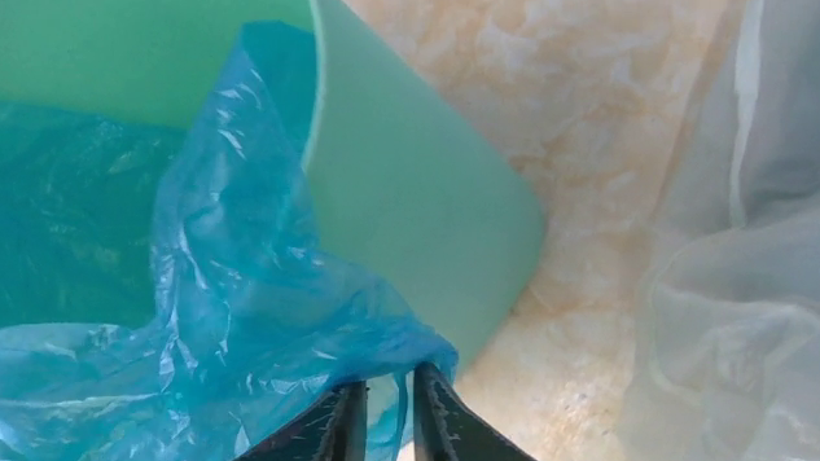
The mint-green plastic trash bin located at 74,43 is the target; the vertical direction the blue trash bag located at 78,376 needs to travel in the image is up.
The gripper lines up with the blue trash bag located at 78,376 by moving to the left.
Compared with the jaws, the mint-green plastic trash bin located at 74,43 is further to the left in the image.
